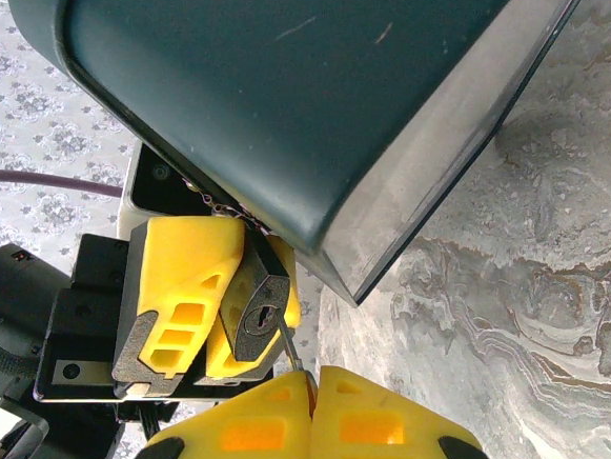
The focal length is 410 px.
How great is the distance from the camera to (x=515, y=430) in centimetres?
18.1

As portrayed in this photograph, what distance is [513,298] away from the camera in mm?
192

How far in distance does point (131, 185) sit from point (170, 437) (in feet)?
0.46

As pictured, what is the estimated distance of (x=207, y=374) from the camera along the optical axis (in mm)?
140

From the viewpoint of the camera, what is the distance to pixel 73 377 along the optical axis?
0.480ft

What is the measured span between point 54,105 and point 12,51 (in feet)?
0.36

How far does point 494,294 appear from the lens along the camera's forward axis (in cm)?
20.6

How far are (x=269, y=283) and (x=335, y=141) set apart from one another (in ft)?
0.20

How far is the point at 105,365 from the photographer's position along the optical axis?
15.1cm

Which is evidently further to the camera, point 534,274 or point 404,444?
point 534,274

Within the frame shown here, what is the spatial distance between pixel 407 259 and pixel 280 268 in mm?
226

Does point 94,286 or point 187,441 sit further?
point 94,286

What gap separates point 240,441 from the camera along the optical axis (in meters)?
0.07

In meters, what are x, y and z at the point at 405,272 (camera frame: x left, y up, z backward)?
(-0.078, -0.033, -0.321)

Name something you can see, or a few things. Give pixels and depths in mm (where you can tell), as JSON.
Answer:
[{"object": "padlock", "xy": [258, 308], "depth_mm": 114}, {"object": "marbled table", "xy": [537, 300], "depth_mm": 176}, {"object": "thin metal key", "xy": [287, 348]}, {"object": "glossy painted tin", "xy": [284, 79], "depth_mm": 57}]

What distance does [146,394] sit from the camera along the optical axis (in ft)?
0.47

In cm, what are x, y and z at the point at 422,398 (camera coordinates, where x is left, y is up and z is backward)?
(-7.8, -11.3, -27.2)

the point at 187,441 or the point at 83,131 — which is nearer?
the point at 187,441
